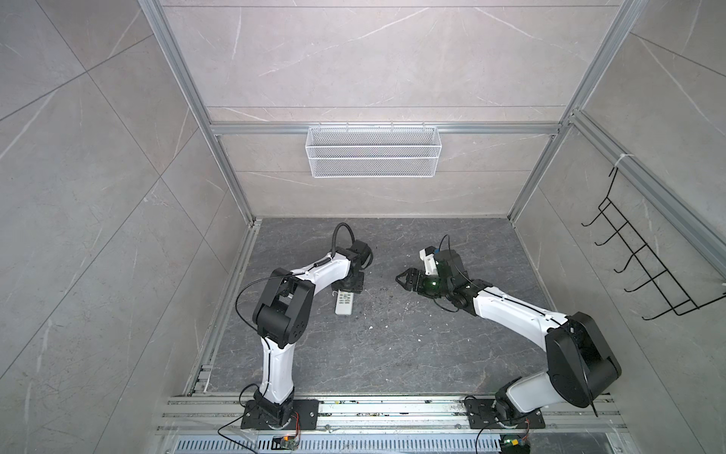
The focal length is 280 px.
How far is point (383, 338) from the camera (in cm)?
88.9
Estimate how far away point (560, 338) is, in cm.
44.4
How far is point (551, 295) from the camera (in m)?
1.041
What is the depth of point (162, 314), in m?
0.756
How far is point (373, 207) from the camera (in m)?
1.219
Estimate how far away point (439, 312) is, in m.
0.950
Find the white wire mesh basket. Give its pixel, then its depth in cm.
(334, 156), 89.6 cm
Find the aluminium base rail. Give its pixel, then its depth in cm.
(397, 414), 76.8 cm
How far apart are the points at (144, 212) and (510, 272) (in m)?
1.178
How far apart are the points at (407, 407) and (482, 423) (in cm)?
20.0
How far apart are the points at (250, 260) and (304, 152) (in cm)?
49.7
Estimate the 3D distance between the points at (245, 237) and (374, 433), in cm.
92.1
